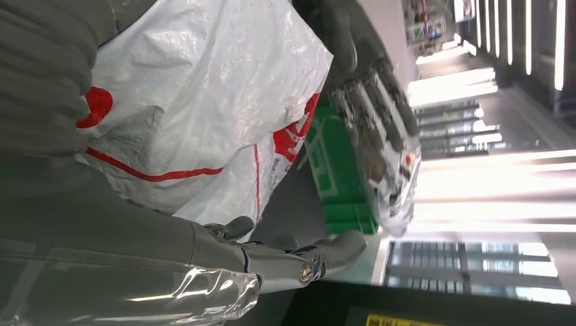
Q: Give the depth of point (x=313, y=195) relative to the camera. [m] Return JSON.
A: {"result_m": 0.571}
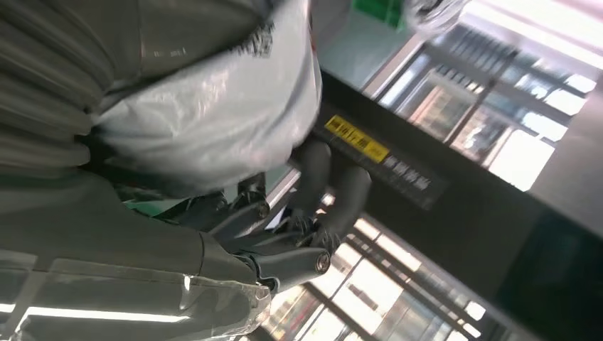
Q: Give the depth of point (x=392, y=143) relative to the camera. [m] Return JSON.
A: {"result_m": 0.415}
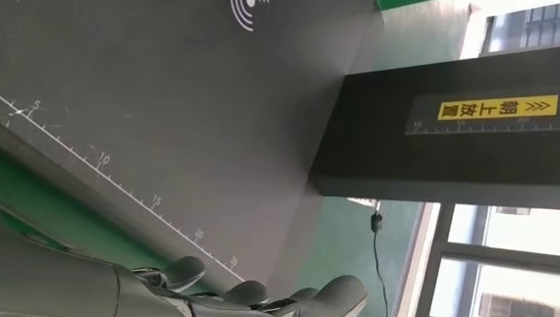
Q: Give the depth of the plate located at (x=162, y=130) relative to the camera. [m] Return JSON.
A: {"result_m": 0.294}
